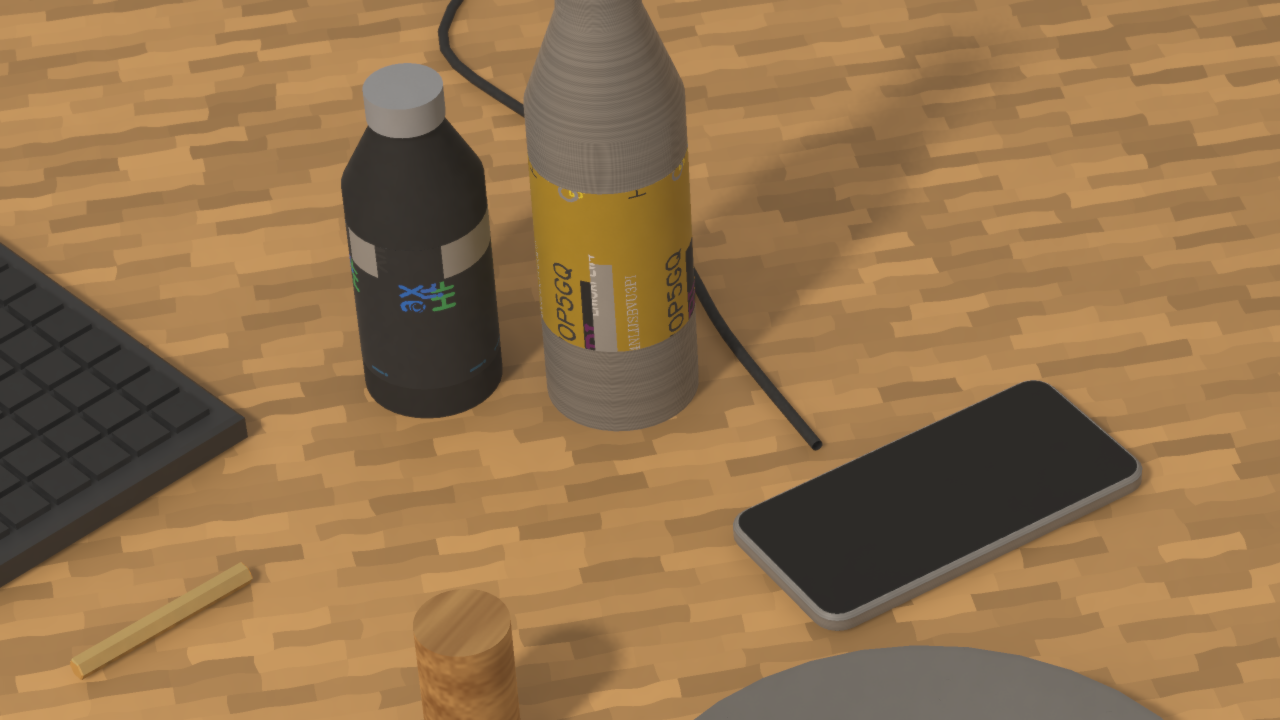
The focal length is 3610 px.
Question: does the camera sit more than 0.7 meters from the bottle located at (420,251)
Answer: Yes

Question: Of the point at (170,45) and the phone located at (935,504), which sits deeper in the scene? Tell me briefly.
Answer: The point at (170,45), I'd say.

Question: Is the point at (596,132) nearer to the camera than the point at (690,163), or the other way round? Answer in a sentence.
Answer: I'd say the point at (596,132).

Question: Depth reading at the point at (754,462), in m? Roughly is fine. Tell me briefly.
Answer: Looks like 1.4 meters.

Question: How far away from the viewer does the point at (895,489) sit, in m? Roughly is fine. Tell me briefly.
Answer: 1.4 meters, roughly.

